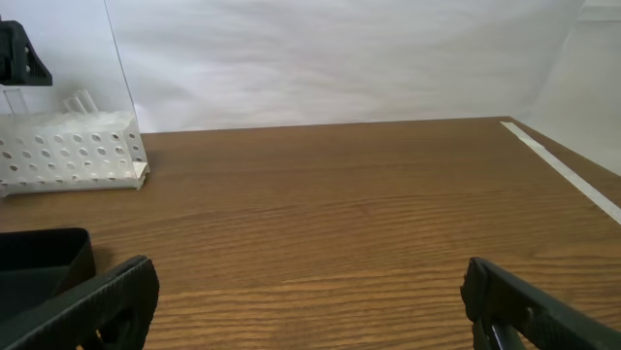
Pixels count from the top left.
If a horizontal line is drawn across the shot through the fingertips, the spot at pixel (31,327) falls below it.
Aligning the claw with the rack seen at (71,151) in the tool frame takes 314 millimeters to the left and 89 millimeters down.
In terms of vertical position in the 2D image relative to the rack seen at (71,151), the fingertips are further down.
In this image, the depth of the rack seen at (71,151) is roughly 408 millimeters.
